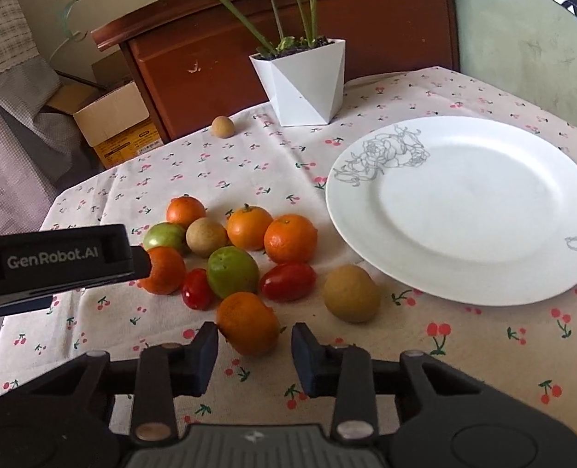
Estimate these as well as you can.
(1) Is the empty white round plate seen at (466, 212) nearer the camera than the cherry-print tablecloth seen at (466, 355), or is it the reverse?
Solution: The cherry-print tablecloth.
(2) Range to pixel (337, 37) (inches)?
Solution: About 15.2 in.
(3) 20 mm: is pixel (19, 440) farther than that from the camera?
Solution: Yes.
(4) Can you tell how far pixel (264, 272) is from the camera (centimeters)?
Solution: About 20.9 cm.
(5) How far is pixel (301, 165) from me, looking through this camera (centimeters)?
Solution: About 28.9 cm.
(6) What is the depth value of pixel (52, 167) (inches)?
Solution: About 17.9 in.
